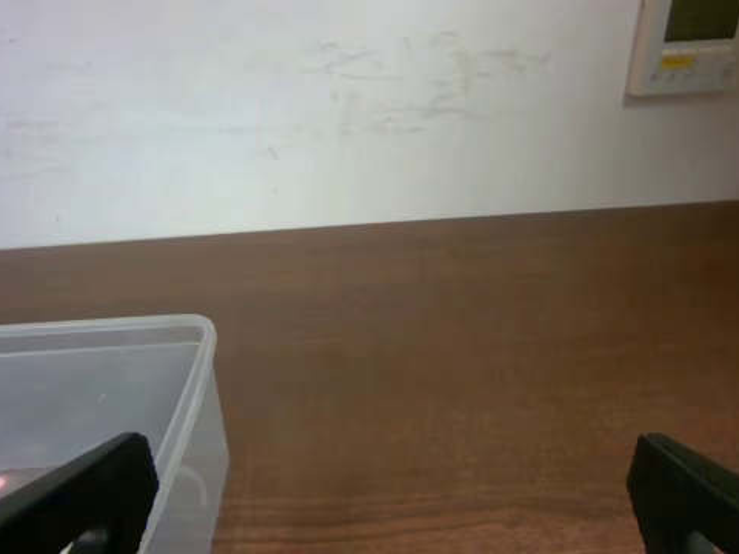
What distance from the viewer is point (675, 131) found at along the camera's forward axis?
1.966 ft

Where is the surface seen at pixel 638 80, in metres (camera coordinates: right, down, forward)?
(0.313, -0.228, 0.565)

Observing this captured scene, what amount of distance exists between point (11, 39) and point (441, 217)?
1.653ft

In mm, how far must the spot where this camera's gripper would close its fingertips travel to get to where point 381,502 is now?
214

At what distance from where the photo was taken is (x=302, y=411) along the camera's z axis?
13.94 inches

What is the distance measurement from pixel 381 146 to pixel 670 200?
394mm

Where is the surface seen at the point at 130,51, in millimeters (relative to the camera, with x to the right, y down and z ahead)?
(-252, -238, 531)

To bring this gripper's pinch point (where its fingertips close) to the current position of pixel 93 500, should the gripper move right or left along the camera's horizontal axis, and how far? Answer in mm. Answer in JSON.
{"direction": "left", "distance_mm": 46}

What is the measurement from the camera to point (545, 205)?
2.095 feet

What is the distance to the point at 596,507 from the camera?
0.27 m

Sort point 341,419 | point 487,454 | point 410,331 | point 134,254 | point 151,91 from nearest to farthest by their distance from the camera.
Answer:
1. point 487,454
2. point 341,419
3. point 410,331
4. point 151,91
5. point 134,254

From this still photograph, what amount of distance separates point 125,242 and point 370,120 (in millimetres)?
336

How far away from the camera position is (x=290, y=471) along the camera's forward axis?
0.31 m

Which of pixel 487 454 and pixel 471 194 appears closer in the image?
pixel 487 454

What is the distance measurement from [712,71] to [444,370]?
49.7 cm

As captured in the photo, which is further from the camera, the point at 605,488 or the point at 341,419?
the point at 341,419

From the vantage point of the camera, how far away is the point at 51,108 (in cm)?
55.2

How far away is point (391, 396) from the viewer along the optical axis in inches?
14.27

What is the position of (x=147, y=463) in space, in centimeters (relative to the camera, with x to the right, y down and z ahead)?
(-4.2, 3.5, 9.5)

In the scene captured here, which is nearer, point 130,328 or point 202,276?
point 130,328

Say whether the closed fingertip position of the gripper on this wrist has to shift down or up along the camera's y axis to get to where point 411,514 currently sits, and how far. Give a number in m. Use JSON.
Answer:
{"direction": "down", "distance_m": 0.098}

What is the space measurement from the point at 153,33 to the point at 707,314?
604 millimetres

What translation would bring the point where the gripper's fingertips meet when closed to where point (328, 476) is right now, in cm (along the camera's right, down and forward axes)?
(-2.8, 8.7, 21.0)

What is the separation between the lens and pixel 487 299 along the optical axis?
1.532 feet

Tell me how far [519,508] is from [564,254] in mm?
328

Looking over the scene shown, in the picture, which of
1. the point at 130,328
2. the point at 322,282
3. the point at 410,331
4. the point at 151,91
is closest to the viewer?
the point at 130,328

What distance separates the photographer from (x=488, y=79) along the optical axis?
22.09 inches
